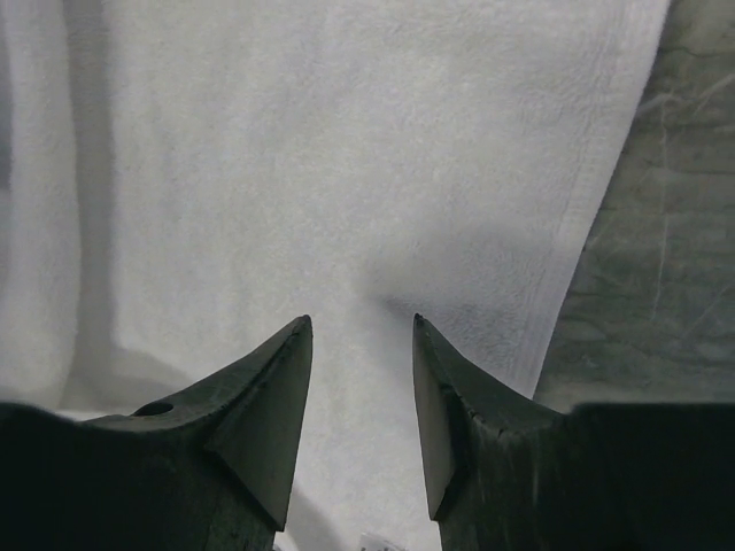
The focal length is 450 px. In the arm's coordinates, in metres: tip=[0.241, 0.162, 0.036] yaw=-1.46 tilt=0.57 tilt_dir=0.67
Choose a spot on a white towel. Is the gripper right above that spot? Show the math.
White towel: at (358, 165)
Where the gripper would land: (385, 296)
Offset right in the picture ≈ -0.010 m
Offset up in the picture ≈ 0.048 m
Picture right, in the arm's axes = (cos(yaw), sin(yaw)) = (cos(-1.46), sin(-1.46)) = (0.111, -0.994)
Picture up, in the arm's axes = (-sin(yaw), cos(yaw)) = (0.994, 0.111)
Move = offset right × picture right + offset up × picture up = -0.010 × (0.111, -0.994) + 0.048 × (0.994, 0.111) = (0.047, 0.015) m
Goal = tip + move = (0.241, 0.162) + (0.047, 0.015) = (0.288, 0.177) m
Distance to move = √(0.047² + 0.015²) = 0.049 m
Lined up (within 0.02 m)? 0.049 ≥ 0.02, so no
